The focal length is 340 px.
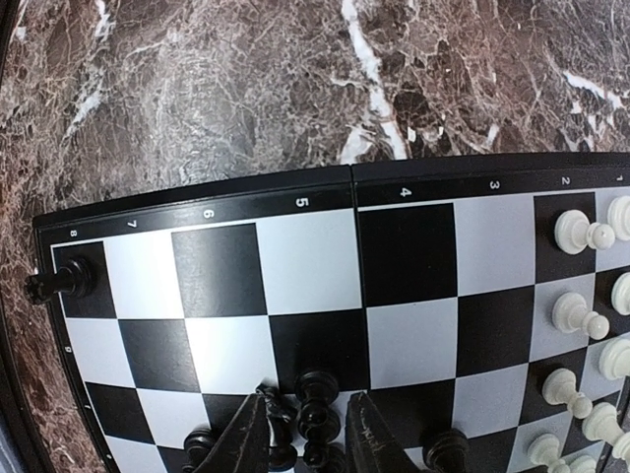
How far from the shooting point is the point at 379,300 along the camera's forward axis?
108mm

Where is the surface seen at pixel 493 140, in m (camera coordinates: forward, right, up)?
(0.113, 0.073, 0.038)

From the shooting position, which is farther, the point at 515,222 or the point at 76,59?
the point at 76,59

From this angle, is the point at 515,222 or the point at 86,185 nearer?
the point at 515,222

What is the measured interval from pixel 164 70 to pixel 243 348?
0.116 m

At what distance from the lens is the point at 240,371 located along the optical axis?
115 millimetres

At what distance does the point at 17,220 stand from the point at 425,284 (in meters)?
0.202

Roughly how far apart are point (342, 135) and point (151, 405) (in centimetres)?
13.4

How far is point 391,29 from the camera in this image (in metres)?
0.112

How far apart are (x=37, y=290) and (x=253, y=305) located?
0.258 ft

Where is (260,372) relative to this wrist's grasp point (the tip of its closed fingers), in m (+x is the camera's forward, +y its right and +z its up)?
(0.021, -0.017, 0.003)

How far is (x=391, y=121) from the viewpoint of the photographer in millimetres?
117

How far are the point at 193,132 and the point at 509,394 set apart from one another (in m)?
0.163

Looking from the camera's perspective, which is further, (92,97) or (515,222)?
(92,97)

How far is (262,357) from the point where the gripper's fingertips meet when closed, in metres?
0.027

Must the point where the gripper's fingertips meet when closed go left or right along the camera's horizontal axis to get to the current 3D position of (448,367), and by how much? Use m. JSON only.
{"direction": "right", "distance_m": 0.051}

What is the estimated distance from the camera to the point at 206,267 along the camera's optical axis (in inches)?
4.41

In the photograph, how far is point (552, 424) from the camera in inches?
4.17

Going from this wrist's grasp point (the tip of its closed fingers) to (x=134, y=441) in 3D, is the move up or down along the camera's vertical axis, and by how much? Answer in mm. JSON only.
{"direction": "down", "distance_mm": 45}

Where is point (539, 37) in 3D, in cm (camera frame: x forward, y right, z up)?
(10.5, 10.2, 8.7)

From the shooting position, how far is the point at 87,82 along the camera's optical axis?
126 mm

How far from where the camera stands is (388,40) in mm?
113

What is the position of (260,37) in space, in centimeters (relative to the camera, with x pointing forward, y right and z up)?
(11.7, -1.8, 7.9)

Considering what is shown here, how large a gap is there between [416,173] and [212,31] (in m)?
0.100

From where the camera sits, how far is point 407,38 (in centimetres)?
11.2
